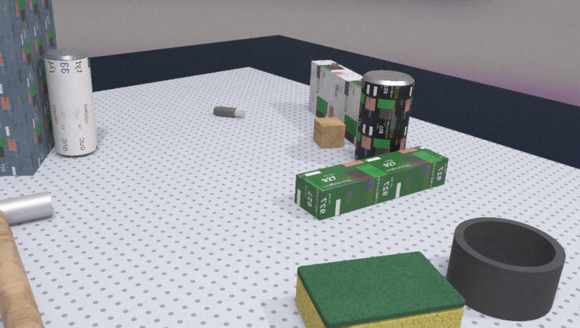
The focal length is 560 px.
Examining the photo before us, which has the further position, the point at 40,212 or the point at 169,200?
the point at 169,200

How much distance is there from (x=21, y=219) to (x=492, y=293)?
17.73 inches

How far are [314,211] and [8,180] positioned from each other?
36.5 centimetres

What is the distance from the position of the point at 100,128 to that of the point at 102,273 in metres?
0.389

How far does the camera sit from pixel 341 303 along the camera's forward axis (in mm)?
411

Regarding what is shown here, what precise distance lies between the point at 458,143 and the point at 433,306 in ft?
1.582

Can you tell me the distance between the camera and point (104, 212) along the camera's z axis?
0.597m

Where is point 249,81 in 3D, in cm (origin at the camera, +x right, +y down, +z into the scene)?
(-8.2, -16.7, 112.7)

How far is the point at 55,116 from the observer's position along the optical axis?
70.7cm

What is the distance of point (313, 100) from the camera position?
94.1cm

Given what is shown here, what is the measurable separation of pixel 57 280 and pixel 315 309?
9.09 inches

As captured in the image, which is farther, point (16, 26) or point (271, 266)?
point (16, 26)

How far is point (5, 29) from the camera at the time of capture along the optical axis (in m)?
0.604

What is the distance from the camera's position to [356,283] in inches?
17.16

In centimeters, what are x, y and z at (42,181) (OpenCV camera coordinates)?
(-29.3, 2.1, 66.1)

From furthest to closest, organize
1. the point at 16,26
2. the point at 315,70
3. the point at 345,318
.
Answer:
the point at 315,70
the point at 16,26
the point at 345,318

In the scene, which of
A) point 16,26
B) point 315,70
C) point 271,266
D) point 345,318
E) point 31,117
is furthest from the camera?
point 315,70

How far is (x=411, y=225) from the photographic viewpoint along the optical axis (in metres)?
0.603

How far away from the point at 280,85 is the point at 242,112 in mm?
224

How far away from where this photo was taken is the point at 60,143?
0.720 metres

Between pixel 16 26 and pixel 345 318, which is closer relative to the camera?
pixel 345 318

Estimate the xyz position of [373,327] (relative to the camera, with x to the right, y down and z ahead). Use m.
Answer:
(0.061, 0.119, 0.404)

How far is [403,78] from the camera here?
70.5 centimetres
